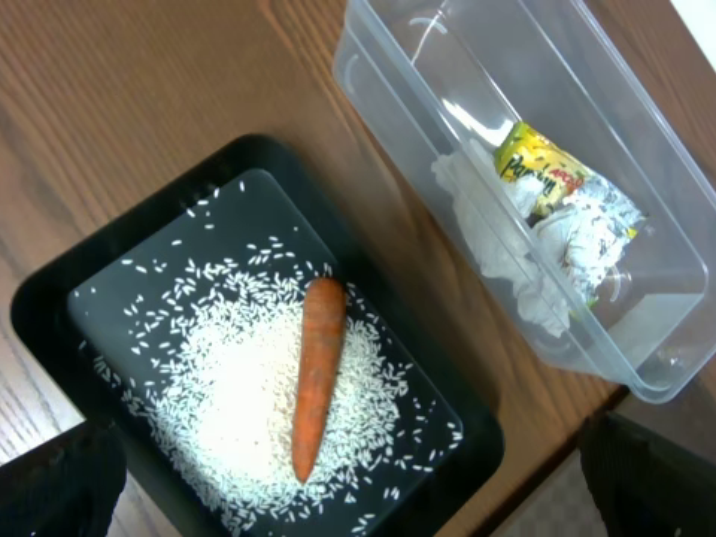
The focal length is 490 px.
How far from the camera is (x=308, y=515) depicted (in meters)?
0.32

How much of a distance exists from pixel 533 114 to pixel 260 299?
0.25 metres

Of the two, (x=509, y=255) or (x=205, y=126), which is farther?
(x=205, y=126)

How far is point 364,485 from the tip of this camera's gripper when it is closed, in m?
0.26

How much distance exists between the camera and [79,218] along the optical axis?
0.30 metres

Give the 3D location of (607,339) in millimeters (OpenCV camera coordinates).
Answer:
(144, 41, 281)

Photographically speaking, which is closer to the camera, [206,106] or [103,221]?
[103,221]

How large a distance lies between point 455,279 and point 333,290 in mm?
105

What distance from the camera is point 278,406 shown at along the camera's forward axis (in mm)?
319

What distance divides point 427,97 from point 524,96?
5.69 inches

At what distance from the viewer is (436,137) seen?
28.7 cm

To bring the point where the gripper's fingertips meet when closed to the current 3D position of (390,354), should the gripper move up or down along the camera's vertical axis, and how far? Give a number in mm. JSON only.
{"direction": "down", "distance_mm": 27}

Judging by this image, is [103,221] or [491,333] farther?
[491,333]

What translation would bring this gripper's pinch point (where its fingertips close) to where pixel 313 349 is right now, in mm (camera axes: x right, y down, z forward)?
(-25, 18, 214)

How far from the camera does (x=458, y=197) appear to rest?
31.8cm

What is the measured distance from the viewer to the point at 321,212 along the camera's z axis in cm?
32.9

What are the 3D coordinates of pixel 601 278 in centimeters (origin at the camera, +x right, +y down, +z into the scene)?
(17.9, 0.7, 35.7)

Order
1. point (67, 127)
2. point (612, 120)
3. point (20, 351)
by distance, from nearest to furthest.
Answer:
point (20, 351), point (67, 127), point (612, 120)

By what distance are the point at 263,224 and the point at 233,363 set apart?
0.311ft

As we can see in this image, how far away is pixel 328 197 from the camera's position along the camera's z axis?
34.9 cm

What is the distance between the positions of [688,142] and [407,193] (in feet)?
0.93

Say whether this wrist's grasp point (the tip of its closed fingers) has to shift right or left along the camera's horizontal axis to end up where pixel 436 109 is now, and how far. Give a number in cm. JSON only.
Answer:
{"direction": "right", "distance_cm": 4.6}

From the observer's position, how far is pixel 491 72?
1.261 ft

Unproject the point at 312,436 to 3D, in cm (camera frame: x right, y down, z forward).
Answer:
(-2.9, 10.7, 30.8)

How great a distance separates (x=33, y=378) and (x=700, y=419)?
0.51 meters

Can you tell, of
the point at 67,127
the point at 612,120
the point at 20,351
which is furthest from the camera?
the point at 612,120

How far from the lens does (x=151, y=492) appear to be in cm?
28.4
